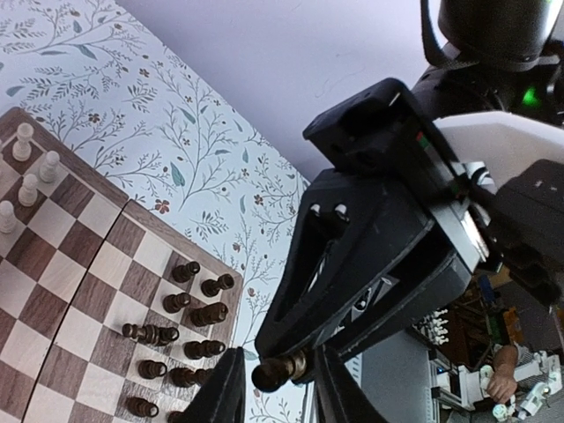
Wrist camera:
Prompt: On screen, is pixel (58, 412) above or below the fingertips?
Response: below

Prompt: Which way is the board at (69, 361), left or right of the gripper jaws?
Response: left

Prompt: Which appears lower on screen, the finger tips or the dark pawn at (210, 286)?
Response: the finger tips

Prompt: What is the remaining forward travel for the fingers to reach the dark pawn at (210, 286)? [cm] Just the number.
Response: 14.3

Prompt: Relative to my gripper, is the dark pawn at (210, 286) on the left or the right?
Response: left

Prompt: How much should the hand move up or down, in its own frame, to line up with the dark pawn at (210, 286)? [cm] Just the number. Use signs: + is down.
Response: 9.1

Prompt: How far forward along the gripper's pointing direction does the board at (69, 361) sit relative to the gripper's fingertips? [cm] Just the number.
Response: 2.7

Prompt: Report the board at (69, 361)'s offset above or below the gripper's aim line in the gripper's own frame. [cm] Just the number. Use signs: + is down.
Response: 7.0

